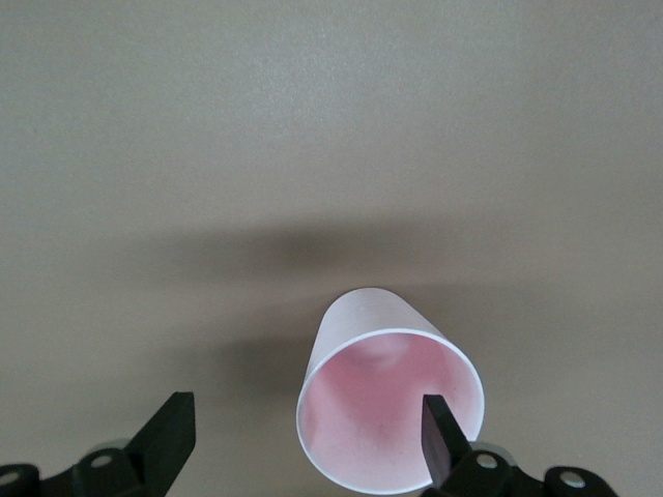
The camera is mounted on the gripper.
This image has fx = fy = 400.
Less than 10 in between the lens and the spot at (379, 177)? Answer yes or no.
Yes.
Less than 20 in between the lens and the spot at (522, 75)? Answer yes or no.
Yes.
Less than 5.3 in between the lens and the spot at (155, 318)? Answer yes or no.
No.
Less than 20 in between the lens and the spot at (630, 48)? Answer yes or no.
Yes.
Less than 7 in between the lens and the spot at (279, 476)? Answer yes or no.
No.
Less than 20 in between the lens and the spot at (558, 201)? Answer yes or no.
Yes.
